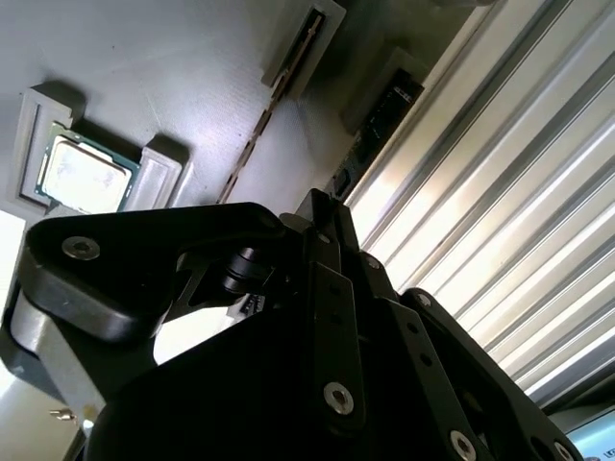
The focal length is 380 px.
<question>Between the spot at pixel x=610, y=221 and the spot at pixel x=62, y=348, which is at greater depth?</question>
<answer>the spot at pixel x=610, y=221</answer>
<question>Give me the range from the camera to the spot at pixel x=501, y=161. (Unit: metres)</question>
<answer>about 0.184 m</answer>
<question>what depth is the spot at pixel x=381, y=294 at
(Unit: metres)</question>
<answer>about 0.104 m</answer>
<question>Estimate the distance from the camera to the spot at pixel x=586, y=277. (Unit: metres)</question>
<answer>about 0.221 m</answer>
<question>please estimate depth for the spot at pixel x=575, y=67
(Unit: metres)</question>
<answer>about 0.162 m</answer>
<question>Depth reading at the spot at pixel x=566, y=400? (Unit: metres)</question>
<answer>about 0.281 m</answer>
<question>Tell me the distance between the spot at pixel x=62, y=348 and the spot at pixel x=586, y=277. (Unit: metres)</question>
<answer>about 0.259 m</answer>
